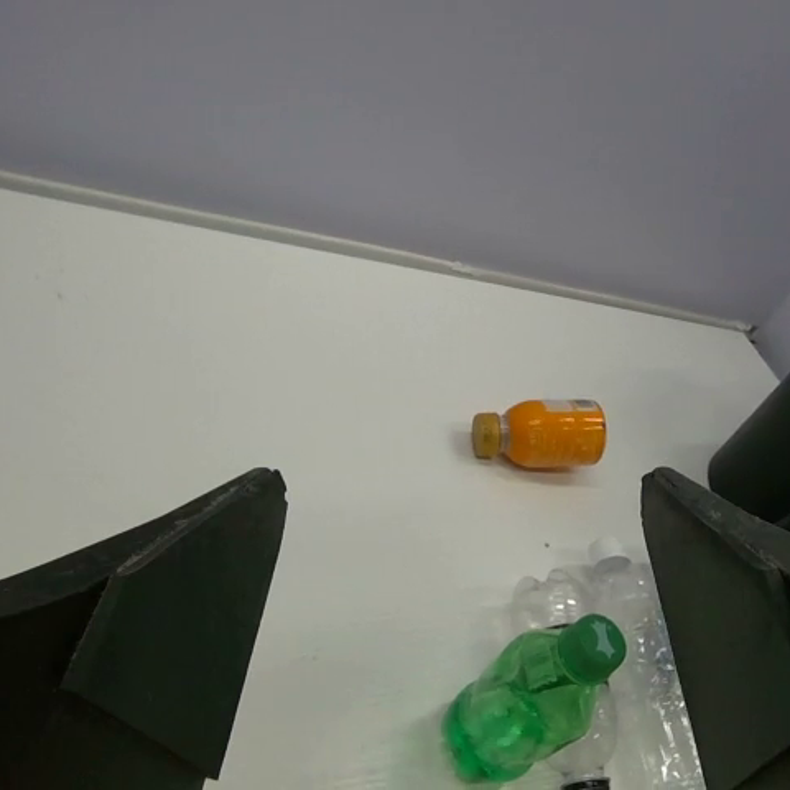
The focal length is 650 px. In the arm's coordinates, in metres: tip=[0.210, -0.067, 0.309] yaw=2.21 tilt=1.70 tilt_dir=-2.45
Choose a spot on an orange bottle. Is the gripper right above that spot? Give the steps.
Orange bottle: at (543, 435)
Spot straight below the gripper: below the image
Error right in the image: about 0.168 m
Error up in the image: about 0.299 m
Image right, in the arm's axes = (cos(yaw), sin(yaw)) = (cos(2.21), sin(2.21)) = (-0.597, 0.803)
Image up, in the arm's axes = (-sin(yaw), cos(yaw)) = (-0.803, -0.597)
Move = error right * image right + error up * image up = 0.168 * (-0.597, 0.803) + 0.299 * (-0.803, -0.597) = (-0.340, -0.044) m
Target = tip + move = (0.210, -0.067) + (-0.340, -0.044) = (-0.130, -0.111) m
Length of the move = sqrt((-0.340)^2 + (-0.044)^2) = 0.343 m
Lined up (within 0.02 m)? 0.343 >= 0.02, so no
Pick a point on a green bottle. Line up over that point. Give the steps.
Green bottle: at (534, 700)
Spot straight below the gripper: below the image
Error right in the image: about 0.125 m
Error up in the image: about 0.048 m
Image right, in the arm's axes = (cos(yaw), sin(yaw)) = (cos(2.21), sin(2.21)) = (-0.597, 0.803)
Image up, in the arm's axes = (-sin(yaw), cos(yaw)) = (-0.803, -0.597)
Move = error right * image right + error up * image up = 0.125 * (-0.597, 0.803) + 0.048 * (-0.803, -0.597) = (-0.113, 0.072) m
Target = tip + move = (0.210, -0.067) + (-0.113, 0.072) = (0.097, 0.005) m
Length of the move = sqrt((-0.113)^2 + 0.072^2) = 0.134 m
Already lined up (within 0.02 m)? 0.134 >= 0.02, so no
